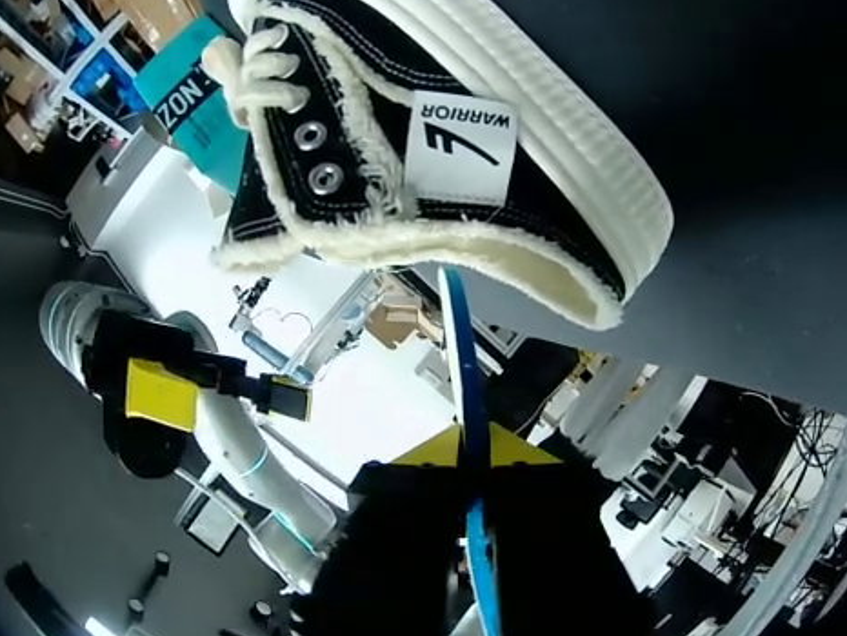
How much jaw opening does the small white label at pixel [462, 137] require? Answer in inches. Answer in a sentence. A grasp on the small white label at pixel [462, 137] requires a jaw opening of about 1.3 inches.
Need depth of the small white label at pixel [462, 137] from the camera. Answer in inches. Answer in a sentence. The camera depth at the small white label at pixel [462, 137] is 4.6 inches.
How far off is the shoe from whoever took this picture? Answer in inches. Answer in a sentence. From the viewpoint of this photo, the shoe is 4.5 inches away.
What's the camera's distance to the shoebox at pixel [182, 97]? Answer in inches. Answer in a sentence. The shoebox at pixel [182, 97] has a depth from the camera of 13.5 inches.
